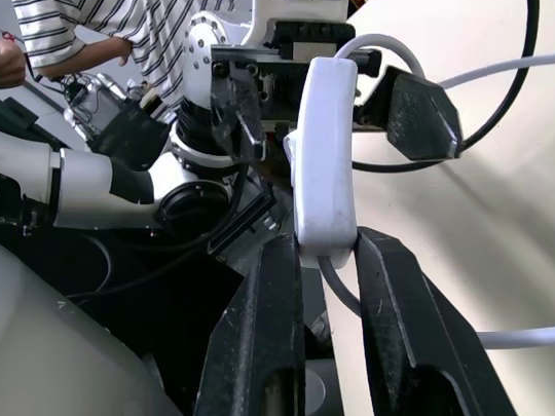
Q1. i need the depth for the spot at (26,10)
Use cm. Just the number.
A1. 100.5

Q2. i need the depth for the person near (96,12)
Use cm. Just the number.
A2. 106.6

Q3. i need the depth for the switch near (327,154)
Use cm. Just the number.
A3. 9.5

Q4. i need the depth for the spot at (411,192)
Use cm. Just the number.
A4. 31.9

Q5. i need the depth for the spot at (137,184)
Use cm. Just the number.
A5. 34.4

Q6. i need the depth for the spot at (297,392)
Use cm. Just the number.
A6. 6.1

